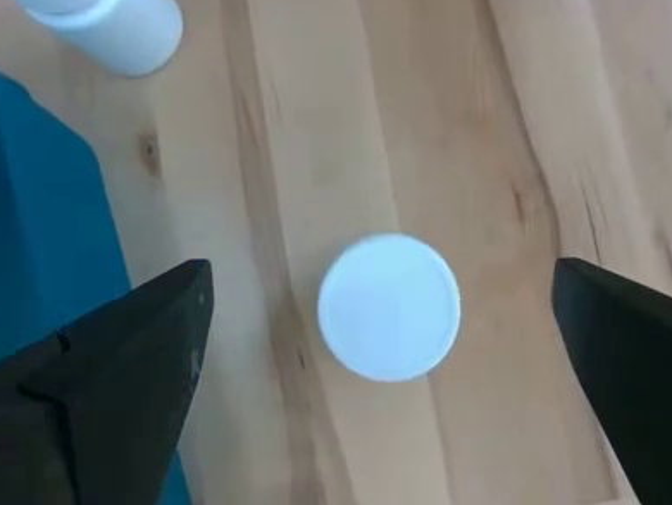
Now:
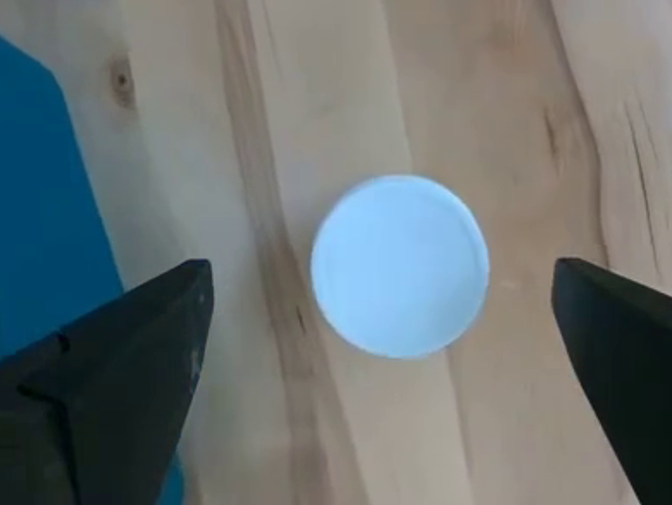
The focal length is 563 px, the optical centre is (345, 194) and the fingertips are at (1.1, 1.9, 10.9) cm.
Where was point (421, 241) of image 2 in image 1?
[408, 287]
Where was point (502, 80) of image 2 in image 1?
[475, 154]
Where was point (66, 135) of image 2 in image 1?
[100, 197]
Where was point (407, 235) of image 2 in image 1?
[396, 282]
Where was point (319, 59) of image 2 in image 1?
[321, 134]
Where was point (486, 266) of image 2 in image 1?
[459, 312]
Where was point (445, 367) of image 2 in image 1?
[429, 401]
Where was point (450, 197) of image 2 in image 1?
[431, 253]
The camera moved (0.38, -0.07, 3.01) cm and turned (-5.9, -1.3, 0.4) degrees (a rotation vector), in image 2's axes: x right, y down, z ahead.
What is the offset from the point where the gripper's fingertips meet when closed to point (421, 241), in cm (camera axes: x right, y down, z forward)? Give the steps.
In image 1: (408, 287)
Lens distortion: small
Without the rotation = (408, 287) rotated by (5.9, 1.3, -0.4) degrees = (421, 228)
Disparity in y = 228 − 241 = -13 px
Pixels from centre = 228 − 194 = 34 px
Depth = (focal length × move down − pixels from centre × move ahead) / disparity = (563 × (-0.07) − 34 × 3.01) / (-13) = (-39.41 − 102.34) / (-13) = -141.75 / (-13) = 10.9 cm
Right of the camera = (x − centre x) × depth / focal length = (421 − 345) × 10.9 / 563 = 1.5 cm
Down from the camera = (y − centre y) × depth / focal length = (241 − 194) × 10.9 / 563 = 0.9 cm
Offset = (right, down, depth) − fingertips = (1.5, 0.9, 10.9) − (1.1, 1.9, 10.9) = (0.4, -1.0, 0.0) cm
Is that point where the fingertips would close? yes
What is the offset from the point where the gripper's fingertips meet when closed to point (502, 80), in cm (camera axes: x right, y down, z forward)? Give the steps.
In image 1: (475, 154)
Lens distortion: small
Without the rotation = (475, 154) rotated by (5.9, 1.3, -0.4) degrees = (490, 94)
Disparity in y = 94 − 80 = 14 px
Pixels from centre = 94 − 194 = -100 px
Depth = (focal length × move down − pixels from centre × move ahead) / disparity = (563 × (-0.07) − (-100) × 3.01) / 14 = (-39.41 − (-301)) / 14 = 261.59 / 14 = 18.7 cm
Right of the camera = (x − centre x) × depth / focal length = (502 − 345) × 18.7 / 563 = 5.2 cm
Down from the camera = (y − centre y) × depth / focal length = (80 − 194) × 18.7 / 563 = -3.8 cm
Offset = (right, down, depth) − fingertips = (5.2, -3.8, 18.7) − (1.1, 1.9, 10.9) = (4.1, -5.7, 7.8) cm
Is that point where the fingertips would close? no
